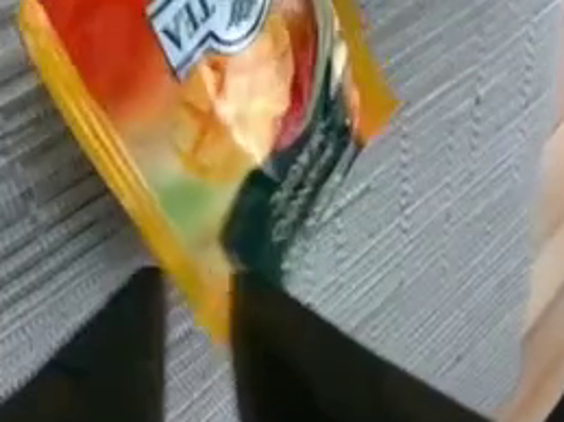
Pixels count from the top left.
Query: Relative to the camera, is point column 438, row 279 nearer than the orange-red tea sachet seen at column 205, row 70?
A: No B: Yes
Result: A
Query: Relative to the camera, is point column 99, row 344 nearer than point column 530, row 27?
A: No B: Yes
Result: B
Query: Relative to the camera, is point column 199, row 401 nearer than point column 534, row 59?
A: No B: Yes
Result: B
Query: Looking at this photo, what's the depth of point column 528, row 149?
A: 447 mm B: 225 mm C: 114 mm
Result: B
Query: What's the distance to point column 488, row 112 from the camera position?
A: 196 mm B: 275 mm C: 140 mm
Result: A
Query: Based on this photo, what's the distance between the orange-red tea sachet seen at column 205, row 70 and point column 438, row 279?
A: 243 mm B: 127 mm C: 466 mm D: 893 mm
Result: B
